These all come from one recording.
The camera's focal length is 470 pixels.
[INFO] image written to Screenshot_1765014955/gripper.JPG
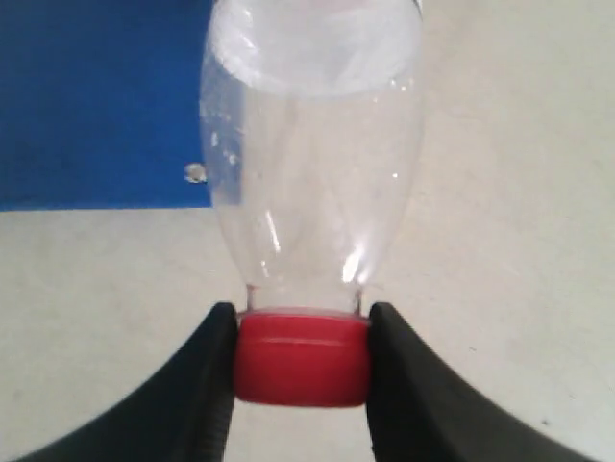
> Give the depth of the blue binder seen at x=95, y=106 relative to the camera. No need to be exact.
I'd estimate 182 mm.
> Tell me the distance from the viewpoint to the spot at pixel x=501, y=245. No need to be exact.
About 234 mm from the camera.
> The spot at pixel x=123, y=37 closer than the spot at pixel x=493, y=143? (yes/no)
Yes.
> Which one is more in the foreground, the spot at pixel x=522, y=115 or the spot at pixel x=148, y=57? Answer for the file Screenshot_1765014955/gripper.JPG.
Looks like the spot at pixel x=148, y=57.
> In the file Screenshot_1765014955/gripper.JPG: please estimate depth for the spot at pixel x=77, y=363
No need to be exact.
It's roughly 197 mm from the lens.
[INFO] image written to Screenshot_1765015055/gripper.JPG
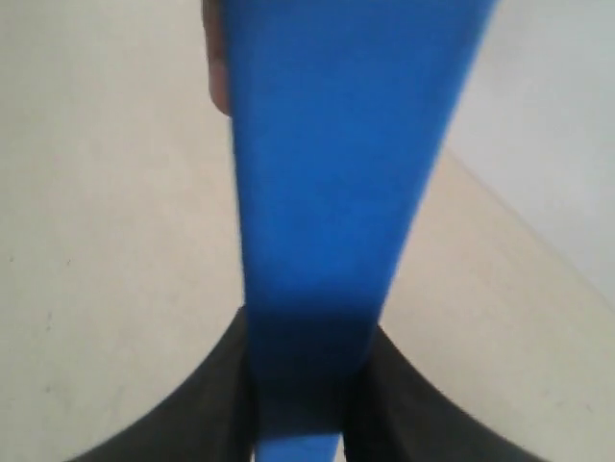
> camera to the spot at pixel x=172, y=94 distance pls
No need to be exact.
Close to 640 mm.
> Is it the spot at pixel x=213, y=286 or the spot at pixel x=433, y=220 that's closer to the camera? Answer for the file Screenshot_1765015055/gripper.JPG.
The spot at pixel x=213, y=286 is closest.
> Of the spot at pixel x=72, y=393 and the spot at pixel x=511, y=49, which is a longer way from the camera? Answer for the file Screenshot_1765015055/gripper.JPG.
My answer is the spot at pixel x=511, y=49.
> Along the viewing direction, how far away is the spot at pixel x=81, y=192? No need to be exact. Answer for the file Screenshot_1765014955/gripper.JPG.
About 180 mm from the camera.
